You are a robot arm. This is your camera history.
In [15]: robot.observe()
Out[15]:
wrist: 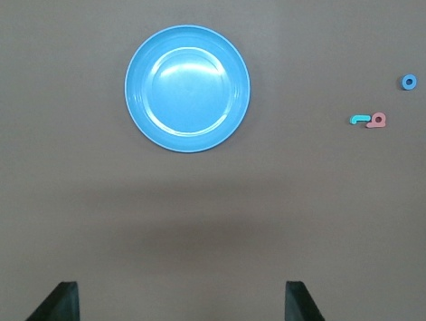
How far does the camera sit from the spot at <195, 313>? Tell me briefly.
Somewhere near 64.2 cm.

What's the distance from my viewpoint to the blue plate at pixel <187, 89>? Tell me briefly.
It's 57.0 cm away.

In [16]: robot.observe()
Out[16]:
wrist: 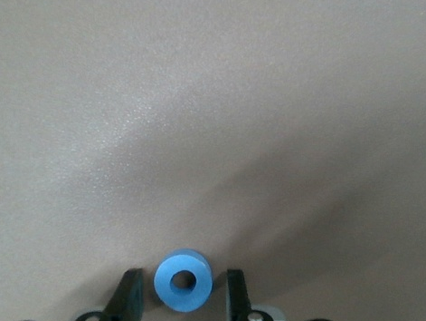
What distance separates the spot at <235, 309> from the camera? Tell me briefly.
That's 12.6 cm.

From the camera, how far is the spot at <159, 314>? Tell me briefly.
The depth is 15.8 cm.

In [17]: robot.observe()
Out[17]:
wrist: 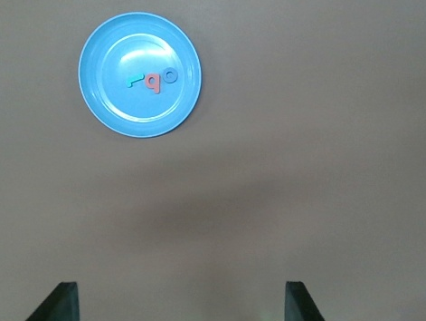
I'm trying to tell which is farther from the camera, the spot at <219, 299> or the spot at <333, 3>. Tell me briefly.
The spot at <219, 299> is the farther one.

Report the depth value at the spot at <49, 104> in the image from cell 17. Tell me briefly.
58.5 cm or so.

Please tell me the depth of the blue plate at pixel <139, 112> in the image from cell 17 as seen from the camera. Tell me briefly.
Roughly 59.4 cm from the viewpoint.

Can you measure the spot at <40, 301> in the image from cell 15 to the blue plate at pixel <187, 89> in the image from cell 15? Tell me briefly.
About 45.9 cm.

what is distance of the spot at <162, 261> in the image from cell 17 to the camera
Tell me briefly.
Around 66.8 cm.

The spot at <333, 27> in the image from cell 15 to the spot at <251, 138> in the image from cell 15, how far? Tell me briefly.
I'd say 22.3 cm.

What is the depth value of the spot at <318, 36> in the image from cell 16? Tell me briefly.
Depth: 15.5 cm.

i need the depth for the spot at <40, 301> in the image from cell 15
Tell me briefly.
Roughly 62.0 cm.

